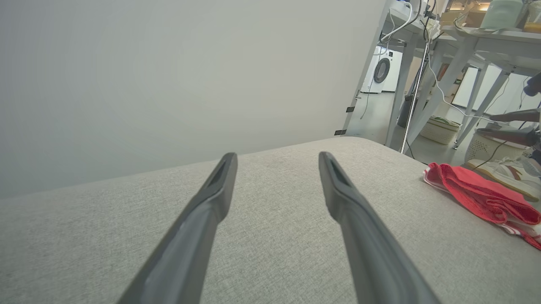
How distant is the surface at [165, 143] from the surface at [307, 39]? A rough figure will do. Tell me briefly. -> Just about 44 centimetres.
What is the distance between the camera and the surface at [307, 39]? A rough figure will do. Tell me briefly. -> Maybe 54 centimetres.
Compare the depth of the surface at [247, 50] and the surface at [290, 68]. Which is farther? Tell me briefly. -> the surface at [290, 68]
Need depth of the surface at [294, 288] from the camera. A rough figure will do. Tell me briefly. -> That's 17 centimetres.
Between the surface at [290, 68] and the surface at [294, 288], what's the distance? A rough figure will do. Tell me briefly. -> About 50 centimetres apart.
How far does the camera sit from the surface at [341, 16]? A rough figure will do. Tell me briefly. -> Maybe 56 centimetres.
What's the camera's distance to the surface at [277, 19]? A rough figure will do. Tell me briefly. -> Around 47 centimetres.
